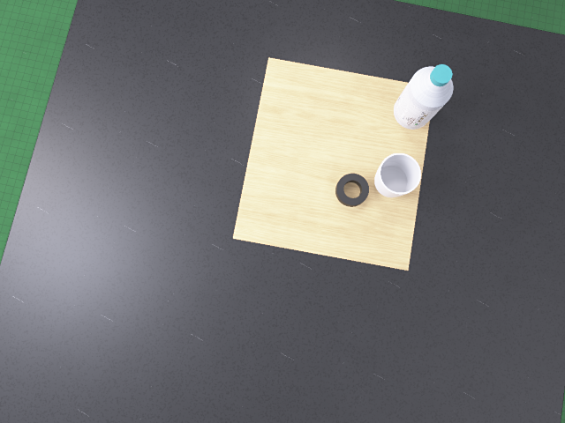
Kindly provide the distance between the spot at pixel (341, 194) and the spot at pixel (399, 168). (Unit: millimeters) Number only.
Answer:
120
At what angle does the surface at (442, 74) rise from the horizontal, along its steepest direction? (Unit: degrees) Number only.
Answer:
0
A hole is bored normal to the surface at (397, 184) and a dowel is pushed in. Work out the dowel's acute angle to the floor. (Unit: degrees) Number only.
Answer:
90
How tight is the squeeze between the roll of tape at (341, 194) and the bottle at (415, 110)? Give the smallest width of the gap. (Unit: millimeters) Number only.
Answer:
126
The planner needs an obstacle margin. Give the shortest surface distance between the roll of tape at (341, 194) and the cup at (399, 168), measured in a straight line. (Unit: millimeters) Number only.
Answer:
14
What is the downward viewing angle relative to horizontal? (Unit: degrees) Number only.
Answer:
82
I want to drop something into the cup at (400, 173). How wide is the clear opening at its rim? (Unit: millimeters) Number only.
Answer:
65
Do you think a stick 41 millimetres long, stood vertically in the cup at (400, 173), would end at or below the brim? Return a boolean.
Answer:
True
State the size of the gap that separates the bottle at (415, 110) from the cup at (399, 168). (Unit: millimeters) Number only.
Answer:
69
